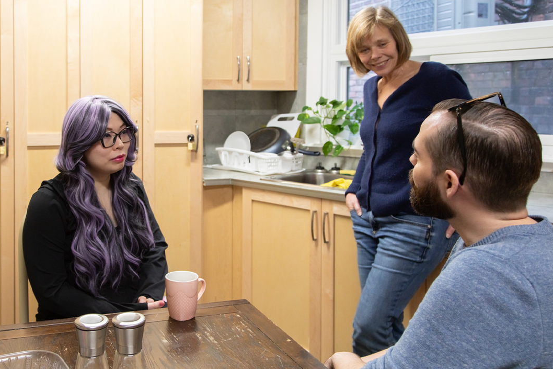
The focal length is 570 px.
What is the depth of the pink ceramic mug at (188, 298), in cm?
120.9
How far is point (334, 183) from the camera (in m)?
2.652
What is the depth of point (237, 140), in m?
3.305
